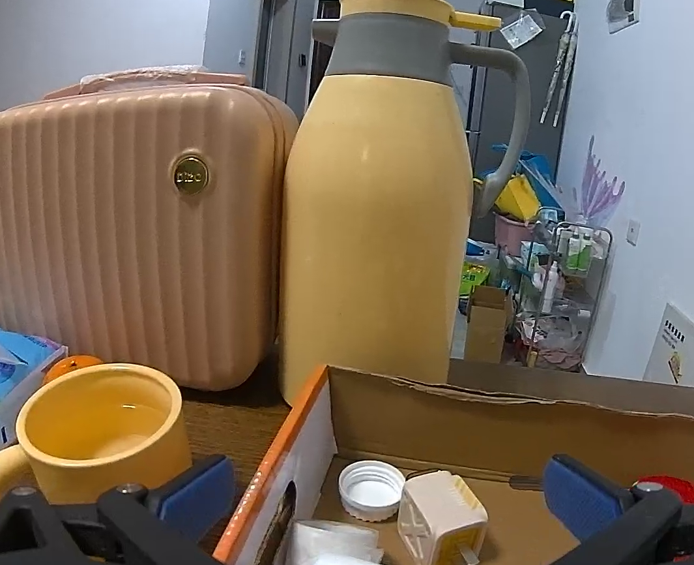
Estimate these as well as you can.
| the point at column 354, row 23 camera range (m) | 0.29 |
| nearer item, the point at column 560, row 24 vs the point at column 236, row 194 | point at column 236, row 194 |
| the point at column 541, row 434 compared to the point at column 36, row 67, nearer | point at column 541, row 434 |
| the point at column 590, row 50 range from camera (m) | 2.10 |
